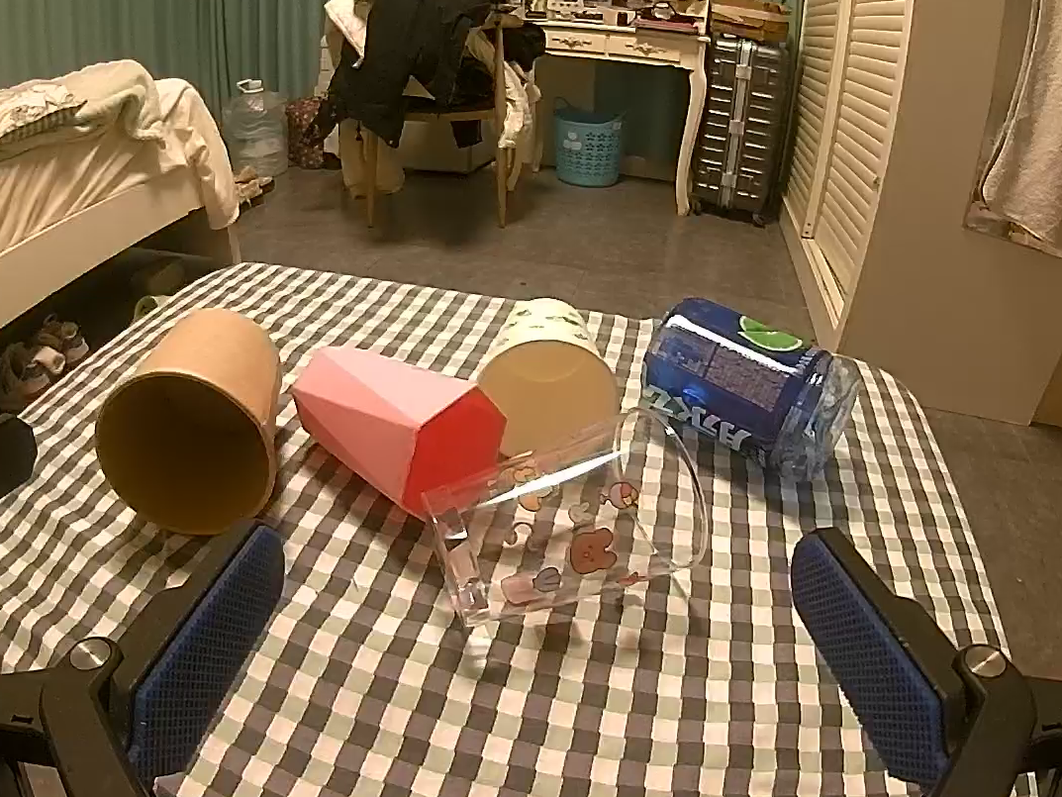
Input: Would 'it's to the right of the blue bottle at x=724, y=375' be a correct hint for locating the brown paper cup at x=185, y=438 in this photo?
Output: no
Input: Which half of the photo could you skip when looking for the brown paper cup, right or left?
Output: right
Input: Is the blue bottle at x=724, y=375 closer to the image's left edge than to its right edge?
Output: no
